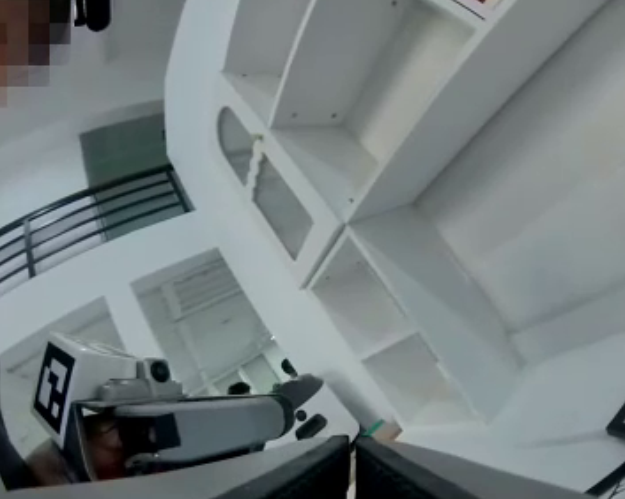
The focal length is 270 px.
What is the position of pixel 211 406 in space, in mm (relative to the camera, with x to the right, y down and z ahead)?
(-57, 81, 126)

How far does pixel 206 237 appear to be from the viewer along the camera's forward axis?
2.435 meters

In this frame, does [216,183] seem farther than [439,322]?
Yes

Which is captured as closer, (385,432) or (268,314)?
(385,432)

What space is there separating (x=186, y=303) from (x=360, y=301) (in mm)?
2569

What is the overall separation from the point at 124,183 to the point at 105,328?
1.548 meters

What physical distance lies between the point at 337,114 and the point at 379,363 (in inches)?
27.75

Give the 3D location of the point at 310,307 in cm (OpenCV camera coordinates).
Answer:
(-1.2, 28.3, 130.9)

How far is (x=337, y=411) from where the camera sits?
3.548 feet

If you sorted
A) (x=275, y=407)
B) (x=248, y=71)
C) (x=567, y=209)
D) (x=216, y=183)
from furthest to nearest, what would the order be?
(x=216, y=183), (x=248, y=71), (x=567, y=209), (x=275, y=407)

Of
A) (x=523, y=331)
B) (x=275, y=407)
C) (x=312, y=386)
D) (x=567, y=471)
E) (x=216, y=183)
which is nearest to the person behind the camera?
(x=275, y=407)

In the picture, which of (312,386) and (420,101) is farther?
(312,386)

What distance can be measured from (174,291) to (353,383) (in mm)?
2034

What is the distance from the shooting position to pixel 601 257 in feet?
1.124

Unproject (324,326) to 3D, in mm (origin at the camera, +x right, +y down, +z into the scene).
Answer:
(55, 369, 1251)

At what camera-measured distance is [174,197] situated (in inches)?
112.42

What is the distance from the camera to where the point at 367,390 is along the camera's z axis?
111.4 cm

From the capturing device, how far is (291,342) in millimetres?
1703

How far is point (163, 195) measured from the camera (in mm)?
2823

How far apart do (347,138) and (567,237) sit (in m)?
0.597

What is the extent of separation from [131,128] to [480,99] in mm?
4818

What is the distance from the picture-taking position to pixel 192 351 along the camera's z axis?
3511mm

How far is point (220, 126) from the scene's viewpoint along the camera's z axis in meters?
0.868
